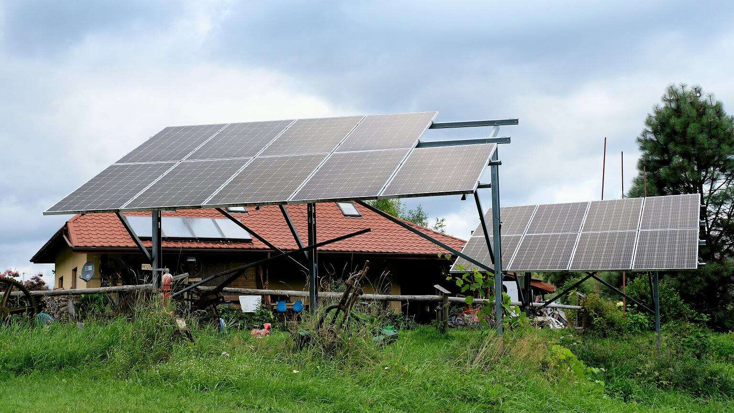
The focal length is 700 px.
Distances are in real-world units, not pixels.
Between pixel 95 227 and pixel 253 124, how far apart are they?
23.1 ft

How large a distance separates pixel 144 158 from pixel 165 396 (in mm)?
6190

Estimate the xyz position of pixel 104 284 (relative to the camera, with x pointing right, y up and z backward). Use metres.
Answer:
(-6.59, -1.95, -17.48)

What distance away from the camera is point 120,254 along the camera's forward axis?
18.1m

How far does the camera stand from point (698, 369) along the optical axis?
37.4 feet

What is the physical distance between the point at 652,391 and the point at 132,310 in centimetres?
805

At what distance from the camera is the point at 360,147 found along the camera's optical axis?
11422 millimetres

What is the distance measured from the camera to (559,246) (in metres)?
14.2

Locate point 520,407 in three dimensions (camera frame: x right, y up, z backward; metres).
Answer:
(1.80, -2.35, -8.13)

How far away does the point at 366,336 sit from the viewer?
30.3 feet

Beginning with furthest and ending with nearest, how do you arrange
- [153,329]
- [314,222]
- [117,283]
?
[117,283], [314,222], [153,329]

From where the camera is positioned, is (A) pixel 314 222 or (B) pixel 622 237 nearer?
(A) pixel 314 222

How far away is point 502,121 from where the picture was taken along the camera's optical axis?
11.6m

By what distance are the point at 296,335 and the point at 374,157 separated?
3.06m

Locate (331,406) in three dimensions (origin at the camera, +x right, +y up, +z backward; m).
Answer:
(-0.39, -2.20, -7.64)

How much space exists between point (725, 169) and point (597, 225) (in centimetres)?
969

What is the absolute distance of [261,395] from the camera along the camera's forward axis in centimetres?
789

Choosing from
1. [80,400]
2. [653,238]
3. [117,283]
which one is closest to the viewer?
[80,400]

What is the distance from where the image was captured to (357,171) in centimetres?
1023

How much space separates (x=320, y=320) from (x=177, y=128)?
6.96 meters

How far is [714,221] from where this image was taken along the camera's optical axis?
22.0 meters

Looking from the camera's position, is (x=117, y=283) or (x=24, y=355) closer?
(x=24, y=355)

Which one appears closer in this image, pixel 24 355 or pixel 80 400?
pixel 80 400
